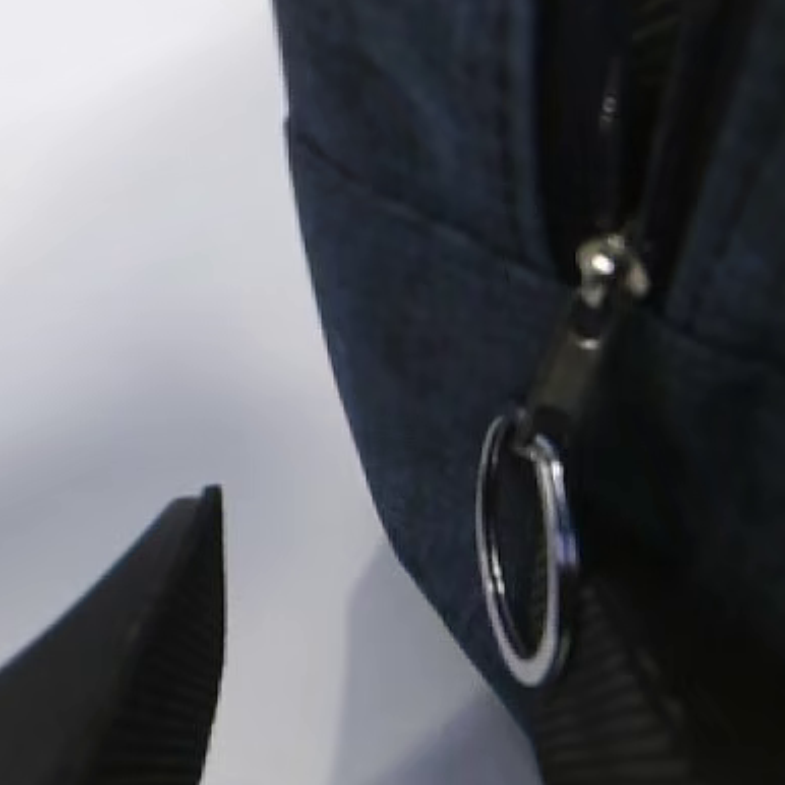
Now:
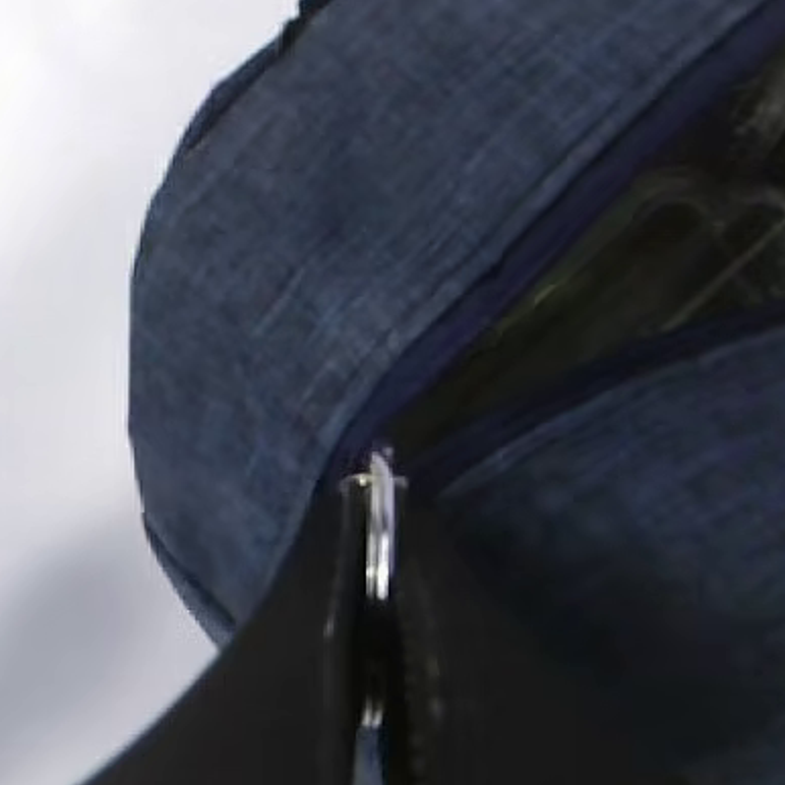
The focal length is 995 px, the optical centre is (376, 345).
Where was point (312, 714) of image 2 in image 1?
on the gripper
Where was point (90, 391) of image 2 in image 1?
[232, 211]
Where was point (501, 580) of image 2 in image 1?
moved
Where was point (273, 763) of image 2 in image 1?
on the gripper
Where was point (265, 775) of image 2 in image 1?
on the gripper
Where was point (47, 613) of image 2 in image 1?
[100, 443]
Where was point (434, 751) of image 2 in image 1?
on the gripper
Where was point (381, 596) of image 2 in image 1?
on the gripper
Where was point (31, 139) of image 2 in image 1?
out of view
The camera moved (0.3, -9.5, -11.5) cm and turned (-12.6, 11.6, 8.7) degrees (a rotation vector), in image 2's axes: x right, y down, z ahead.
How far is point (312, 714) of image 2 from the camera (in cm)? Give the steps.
In image 1: it moves with the camera, so can't triangulate
Depth ≈ 7.3 cm
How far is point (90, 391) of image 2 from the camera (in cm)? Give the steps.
In image 1: (232, 211)
Lens distortion: small
With the camera's turn undone = (232, 211) rotated by (12.6, -11.6, -8.7) degrees = (-37, 6)
Shift in y = 6 - 391 = -385 px
Pixels from centre = 6 - 345 = -339 px
Depth = (focal length × move down - pixels from centre × move ahead) / shift = (995 × (-9.5) - (-339) × (-11.5)) / (-385) = (-9452.5 - 3898.5) / (-385) = -13351 / (-385) = 34.7 cm
